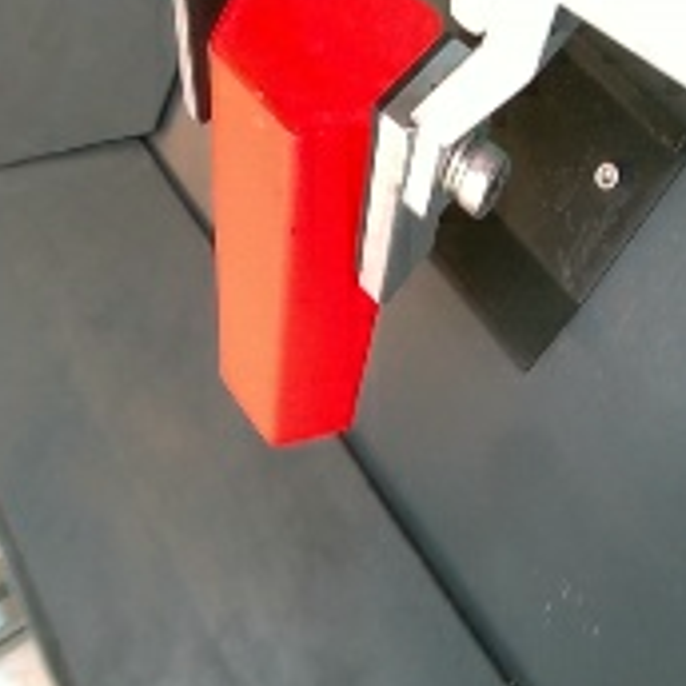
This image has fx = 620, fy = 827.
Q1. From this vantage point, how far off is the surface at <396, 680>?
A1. 372 millimeters

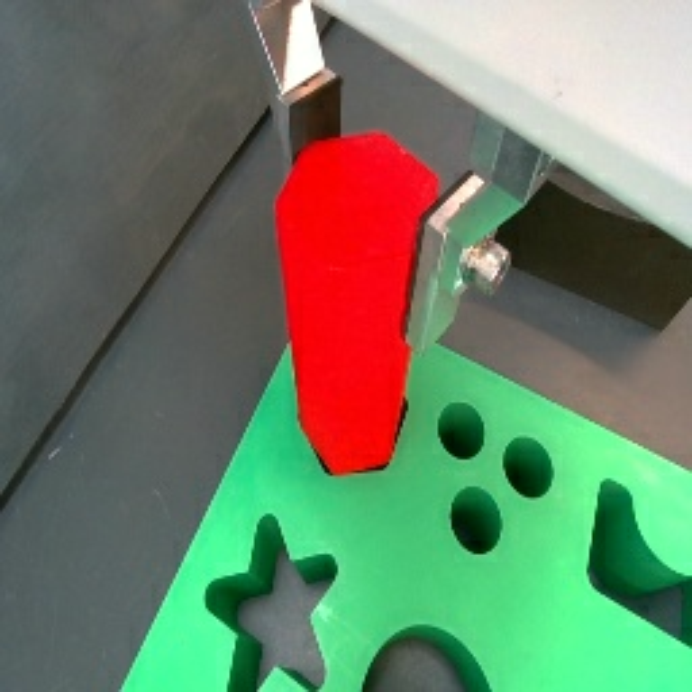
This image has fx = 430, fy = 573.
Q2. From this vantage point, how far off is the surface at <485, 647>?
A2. 164 millimeters

